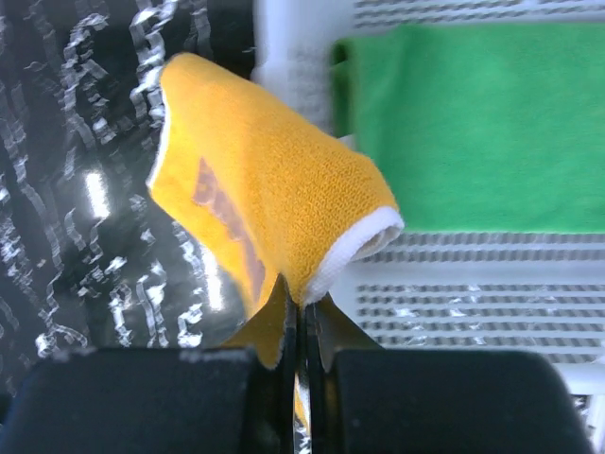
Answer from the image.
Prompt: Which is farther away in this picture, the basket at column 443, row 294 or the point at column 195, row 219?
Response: The basket at column 443, row 294 sits farther back.

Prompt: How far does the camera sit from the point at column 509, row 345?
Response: Estimated at 34.3cm.

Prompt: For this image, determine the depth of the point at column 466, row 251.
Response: That's 31.3cm.

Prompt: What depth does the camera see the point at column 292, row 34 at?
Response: Approximately 19.3cm.

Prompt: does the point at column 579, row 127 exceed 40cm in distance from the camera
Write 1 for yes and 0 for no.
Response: 0

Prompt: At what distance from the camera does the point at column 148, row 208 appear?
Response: Looks like 33.9cm.

